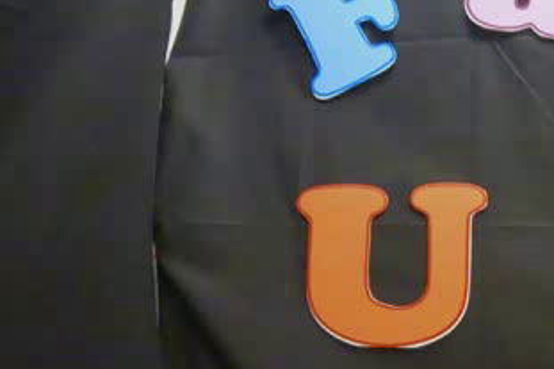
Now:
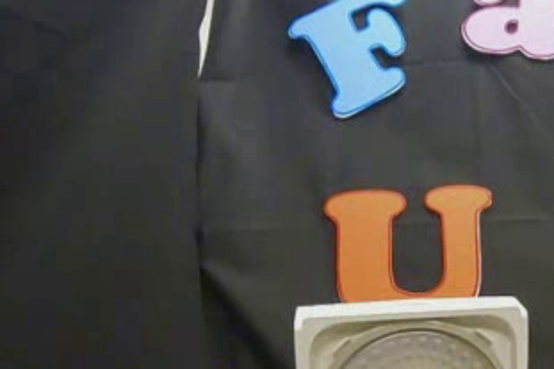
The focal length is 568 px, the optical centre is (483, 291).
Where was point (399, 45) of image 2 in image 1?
[392, 18]
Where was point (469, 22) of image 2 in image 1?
out of view
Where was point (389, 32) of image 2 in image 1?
[380, 4]
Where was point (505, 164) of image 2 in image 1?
[506, 160]
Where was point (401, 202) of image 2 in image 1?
[384, 199]
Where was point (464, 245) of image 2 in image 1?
[453, 252]
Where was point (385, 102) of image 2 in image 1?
[372, 83]
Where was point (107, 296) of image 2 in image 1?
[50, 300]
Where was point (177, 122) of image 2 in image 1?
[140, 103]
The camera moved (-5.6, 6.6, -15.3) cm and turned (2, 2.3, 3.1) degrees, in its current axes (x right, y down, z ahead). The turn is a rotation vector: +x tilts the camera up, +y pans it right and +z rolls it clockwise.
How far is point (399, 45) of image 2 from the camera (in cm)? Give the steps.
In image 1: (392, 18)
Lens distortion: too large to triangulate
Depth: about 110.4 cm
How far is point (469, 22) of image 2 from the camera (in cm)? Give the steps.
In image 1: out of view, so can't triangulate
Depth: about 109.4 cm
